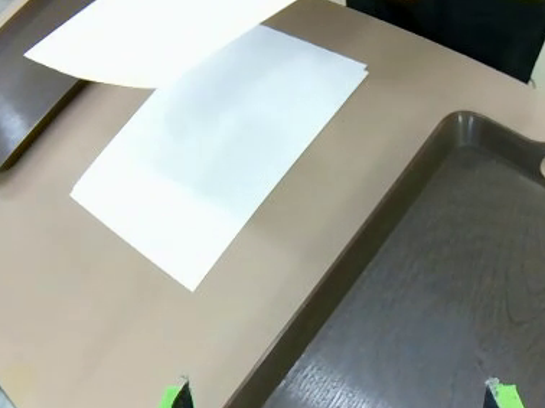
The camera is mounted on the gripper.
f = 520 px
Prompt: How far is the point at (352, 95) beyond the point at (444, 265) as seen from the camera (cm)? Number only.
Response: 11.3

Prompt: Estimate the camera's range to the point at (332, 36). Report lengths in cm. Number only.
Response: 59.3

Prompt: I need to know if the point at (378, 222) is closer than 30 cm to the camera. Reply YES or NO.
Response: NO

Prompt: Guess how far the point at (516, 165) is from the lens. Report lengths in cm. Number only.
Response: 45.6

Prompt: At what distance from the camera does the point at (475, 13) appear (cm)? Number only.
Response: 64.8

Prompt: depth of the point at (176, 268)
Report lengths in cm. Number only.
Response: 50.0

